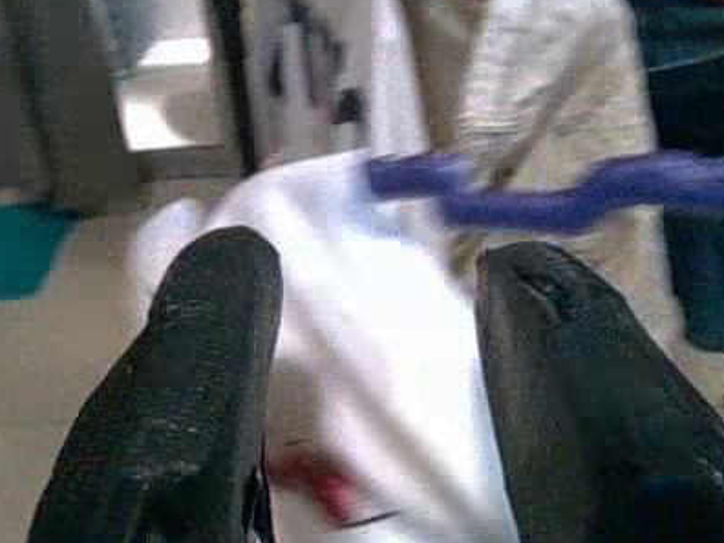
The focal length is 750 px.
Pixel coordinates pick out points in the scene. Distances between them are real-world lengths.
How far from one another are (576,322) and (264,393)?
0.032 metres

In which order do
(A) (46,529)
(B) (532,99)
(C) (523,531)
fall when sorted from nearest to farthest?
(A) (46,529) → (C) (523,531) → (B) (532,99)

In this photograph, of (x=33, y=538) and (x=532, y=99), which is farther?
(x=532, y=99)

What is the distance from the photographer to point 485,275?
0.095 meters

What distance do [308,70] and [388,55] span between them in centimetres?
18.2

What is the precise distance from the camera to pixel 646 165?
98 mm

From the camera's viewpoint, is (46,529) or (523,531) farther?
(523,531)

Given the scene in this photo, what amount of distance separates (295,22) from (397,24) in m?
0.213

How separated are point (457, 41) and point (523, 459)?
1.877 ft

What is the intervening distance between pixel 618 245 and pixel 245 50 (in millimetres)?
350

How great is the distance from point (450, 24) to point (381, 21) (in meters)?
0.170

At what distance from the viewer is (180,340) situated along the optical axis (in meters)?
0.070

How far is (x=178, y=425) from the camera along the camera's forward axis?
63mm

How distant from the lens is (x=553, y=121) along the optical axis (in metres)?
0.561

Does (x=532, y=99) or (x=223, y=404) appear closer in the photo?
(x=223, y=404)

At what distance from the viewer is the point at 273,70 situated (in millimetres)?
706

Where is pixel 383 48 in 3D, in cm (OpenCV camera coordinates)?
(1.3, -14.1, 46.3)

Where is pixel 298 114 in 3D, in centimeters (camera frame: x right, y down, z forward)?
(-5.6, -14.0, 65.3)

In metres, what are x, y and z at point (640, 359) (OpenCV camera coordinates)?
(0.026, 0.008, 0.072)

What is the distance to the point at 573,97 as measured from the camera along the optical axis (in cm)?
54.0

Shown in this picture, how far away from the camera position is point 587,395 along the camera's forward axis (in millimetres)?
69

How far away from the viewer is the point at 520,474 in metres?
0.082

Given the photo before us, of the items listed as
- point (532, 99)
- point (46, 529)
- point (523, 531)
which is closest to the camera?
point (46, 529)
